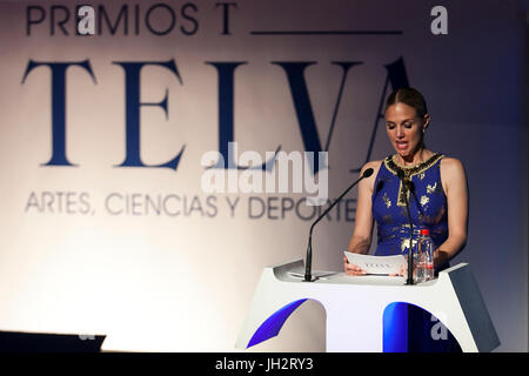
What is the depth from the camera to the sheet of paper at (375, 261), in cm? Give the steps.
Opposite edges: (347, 261), (406, 265)
Physical size across the line of sight ≈ 23.9 cm
Apparent size = √((406 - 347)² + (265 - 261)²) = 59 px
Focal length ≈ 1800 px
Distance from the camera = focal length × physical size / apparent size = 1800 × 23.9 / 59 = 729.2 cm
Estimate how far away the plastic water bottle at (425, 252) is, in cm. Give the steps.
Opposite edges: (425, 228), (425, 281)
Physical size across the line of sight ≈ 21.5 cm
Apparent size = 281 - 228 = 53 px
Distance from the camera = focal length × physical size / apparent size = 1800 × 21.5 / 53 = 730.2 cm
